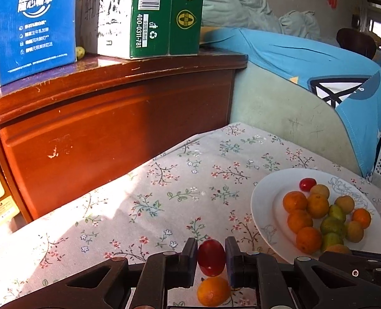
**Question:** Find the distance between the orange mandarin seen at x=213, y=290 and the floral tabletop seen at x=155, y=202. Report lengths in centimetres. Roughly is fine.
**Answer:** 16 centimetres

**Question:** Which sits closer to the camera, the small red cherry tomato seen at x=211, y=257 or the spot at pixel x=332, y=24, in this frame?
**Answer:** the small red cherry tomato seen at x=211, y=257

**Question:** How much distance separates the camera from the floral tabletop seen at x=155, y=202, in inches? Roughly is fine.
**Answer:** 12 inches

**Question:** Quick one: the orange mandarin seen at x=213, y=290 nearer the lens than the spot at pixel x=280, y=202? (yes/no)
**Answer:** yes

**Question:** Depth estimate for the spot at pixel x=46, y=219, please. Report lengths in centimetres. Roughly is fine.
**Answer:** 27 centimetres

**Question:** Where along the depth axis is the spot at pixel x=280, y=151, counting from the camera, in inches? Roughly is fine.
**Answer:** 17 inches

